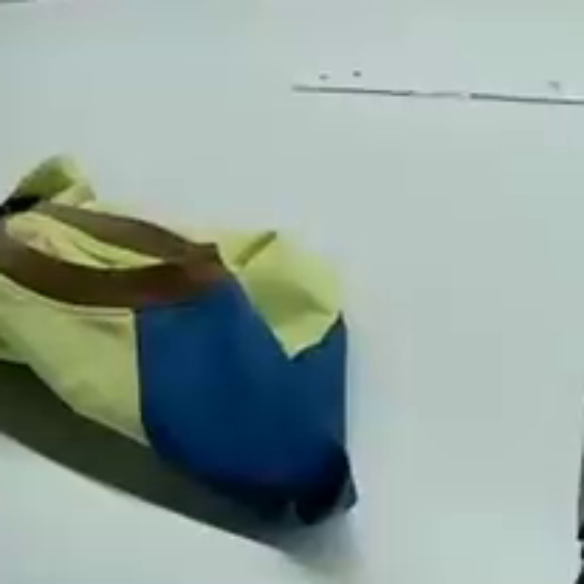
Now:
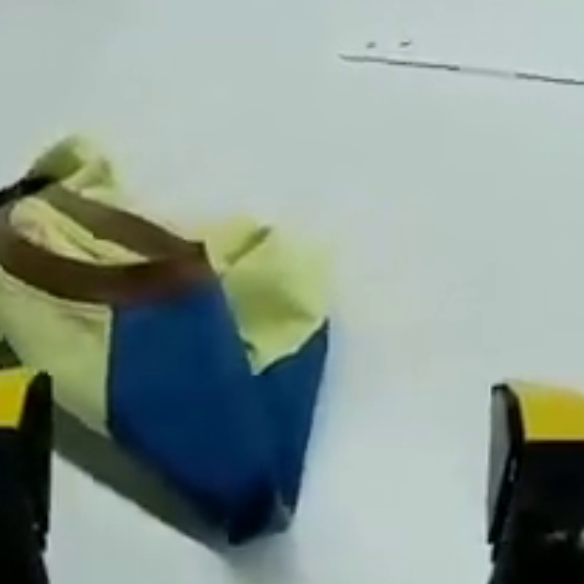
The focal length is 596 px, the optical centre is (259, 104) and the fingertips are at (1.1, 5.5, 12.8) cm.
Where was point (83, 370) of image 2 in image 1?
[109, 373]
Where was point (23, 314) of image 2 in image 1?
[36, 324]
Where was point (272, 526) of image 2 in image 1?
[331, 507]
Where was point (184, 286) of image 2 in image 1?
[203, 286]
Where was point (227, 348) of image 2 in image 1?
[255, 341]
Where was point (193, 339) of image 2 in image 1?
[219, 335]
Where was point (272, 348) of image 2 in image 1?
[296, 339]
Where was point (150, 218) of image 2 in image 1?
[158, 224]
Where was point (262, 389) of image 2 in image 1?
[299, 376]
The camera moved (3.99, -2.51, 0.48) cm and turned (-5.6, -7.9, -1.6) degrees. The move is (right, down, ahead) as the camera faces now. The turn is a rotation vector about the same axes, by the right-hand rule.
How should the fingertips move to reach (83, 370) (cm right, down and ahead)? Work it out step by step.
Same point in image 1: (109, 373)
Lens distortion: large, but it mostly cancels out here
Corrected for the turn = (109, 373) rotated by (5.6, 7.9, 1.6) degrees = (192, 297)
Disparity in x = 192 - 83 = 109 px
Pixels from centre = 192 - 259 = -67 px
Depth = (focal length × move right - pixels from centre × move ahead) / disparity = (596 × 3.99 - (-67) × 0.48) / 109 = (2378.04 - (-32.16)) / 109 = 2410.2 / 109 = 22.1 cm
Right of the camera ≈ -7.3 cm
Down from the camera ≈ 11.0 cm
From the fingertips = (right, down, depth) - fingertips = (-7.3, 11.0, 22.1) - (1.1, 5.5, 12.8) = (-8.4, 5.5, 9.3) cm
Between the fingers? no
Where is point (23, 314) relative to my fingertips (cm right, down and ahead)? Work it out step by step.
Same point in image 1: (36, 324)
Lens distortion: large, but it mostly cancels out here
Corrected for the turn = (36, 324) rotated by (5.6, 7.9, 1.6) degrees = (126, 248)
Disparity in x = 126 - 23 = 103 px
Pixels from centre = 126 - 259 = -133 px
Depth = (focal length × move right - pixels from centre × move ahead) / disparity = (596 × 3.99 - (-133) × 0.48) / 103 = (2378.04 - (-63.84)) / 103 = 2441.88 / 103 = 23.7 cm
Right of the camera ≈ -10.4 cm
Down from the camera ≈ 9.3 cm
From the fingertips = (right, down, depth) - fingertips = (-10.4, 9.3, 23.7) - (1.1, 5.5, 12.8) = (-11.5, 3.8, 10.9) cm
Between the fingers? no
